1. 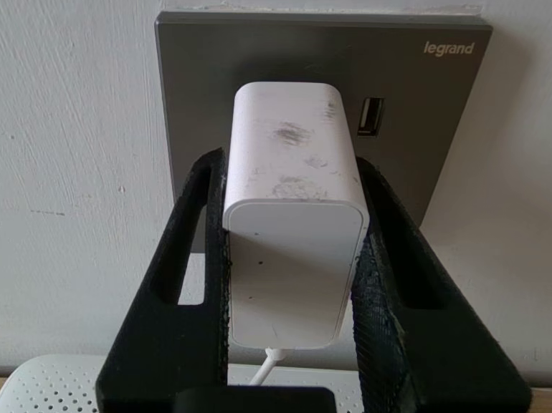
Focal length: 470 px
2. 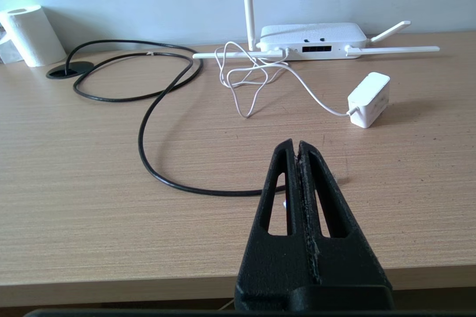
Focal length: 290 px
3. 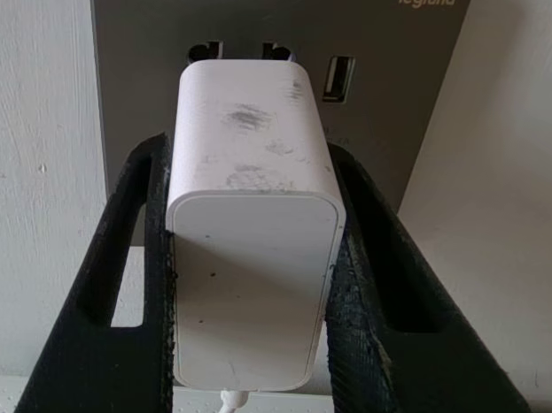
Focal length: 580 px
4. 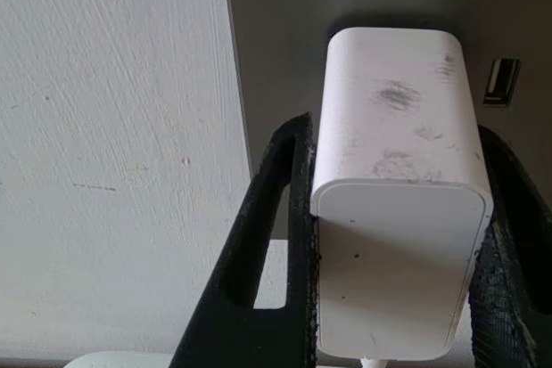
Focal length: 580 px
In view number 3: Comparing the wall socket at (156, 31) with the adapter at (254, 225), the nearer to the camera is the adapter.
